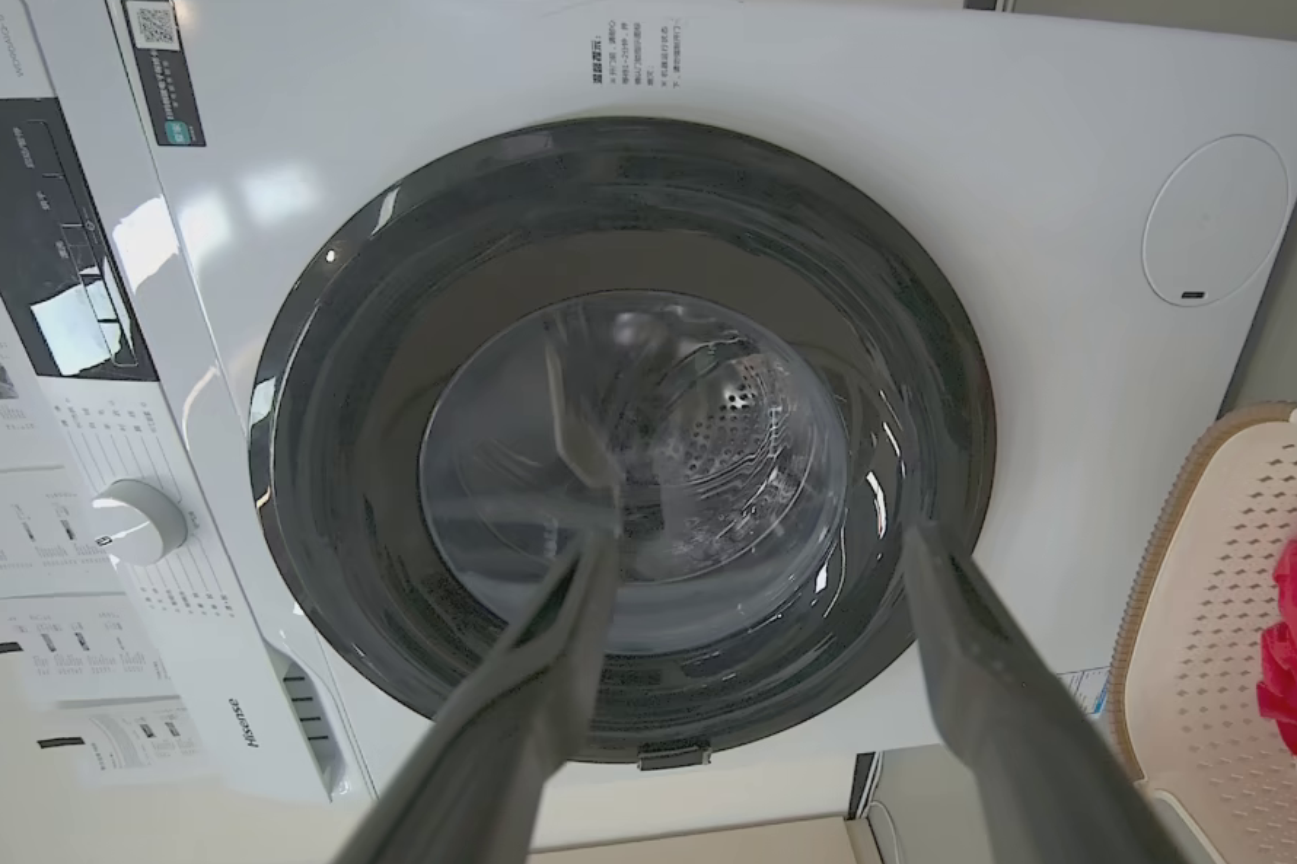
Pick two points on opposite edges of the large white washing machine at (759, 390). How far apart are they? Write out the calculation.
True span ≈ 86.9 cm
Opposite edges: (44, 390), (1223, 390)
Span in the image = 1223 − 44 = 1179 px
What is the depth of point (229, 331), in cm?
44.9
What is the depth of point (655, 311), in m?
0.495
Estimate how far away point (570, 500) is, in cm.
56.3
